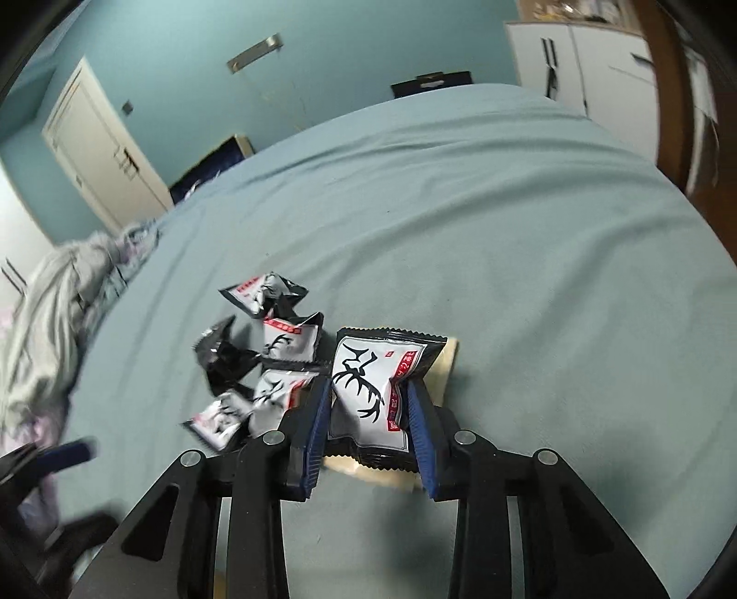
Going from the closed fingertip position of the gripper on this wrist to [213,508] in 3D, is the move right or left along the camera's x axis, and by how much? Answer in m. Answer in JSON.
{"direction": "left", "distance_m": 0.046}

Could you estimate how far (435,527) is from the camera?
0.112 metres

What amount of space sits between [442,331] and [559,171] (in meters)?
0.232

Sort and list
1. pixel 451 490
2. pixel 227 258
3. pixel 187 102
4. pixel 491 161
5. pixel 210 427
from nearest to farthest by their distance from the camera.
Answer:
1. pixel 451 490
2. pixel 210 427
3. pixel 491 161
4. pixel 227 258
5. pixel 187 102

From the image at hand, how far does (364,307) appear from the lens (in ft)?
0.701

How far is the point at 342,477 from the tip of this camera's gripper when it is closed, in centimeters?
6.5

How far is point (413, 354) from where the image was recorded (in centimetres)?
12.9

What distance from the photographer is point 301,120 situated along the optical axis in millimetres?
1306

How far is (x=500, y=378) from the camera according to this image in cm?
14.7

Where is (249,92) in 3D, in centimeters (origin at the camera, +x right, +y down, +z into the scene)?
(-66.9, -122.9, 113.3)

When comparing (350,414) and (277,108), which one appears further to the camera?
(277,108)

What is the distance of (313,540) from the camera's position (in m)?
0.126

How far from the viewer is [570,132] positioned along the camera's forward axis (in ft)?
0.881

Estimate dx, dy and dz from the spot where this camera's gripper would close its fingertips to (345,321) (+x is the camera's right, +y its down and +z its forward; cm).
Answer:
(-1.9, -2.9, 8.3)

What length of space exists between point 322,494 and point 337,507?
0.013m

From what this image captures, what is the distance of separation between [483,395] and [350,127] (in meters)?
0.582

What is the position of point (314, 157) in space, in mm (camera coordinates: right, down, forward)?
(-99, -282, 457)

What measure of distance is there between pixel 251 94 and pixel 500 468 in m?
1.798

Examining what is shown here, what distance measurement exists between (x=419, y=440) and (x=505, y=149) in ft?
1.133

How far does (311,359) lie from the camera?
179 mm

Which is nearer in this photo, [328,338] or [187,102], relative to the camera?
[328,338]

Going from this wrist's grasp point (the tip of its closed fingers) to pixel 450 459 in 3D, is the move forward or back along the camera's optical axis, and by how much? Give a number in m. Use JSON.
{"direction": "back", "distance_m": 0.055}

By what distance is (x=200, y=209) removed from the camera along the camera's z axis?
578 millimetres

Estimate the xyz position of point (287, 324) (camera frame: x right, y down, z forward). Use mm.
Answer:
(-54, 8, 184)

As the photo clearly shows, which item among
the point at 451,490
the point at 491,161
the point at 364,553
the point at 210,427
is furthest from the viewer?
the point at 491,161

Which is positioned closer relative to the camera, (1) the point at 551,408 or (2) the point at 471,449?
(2) the point at 471,449

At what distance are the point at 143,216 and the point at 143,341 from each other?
2.175 meters
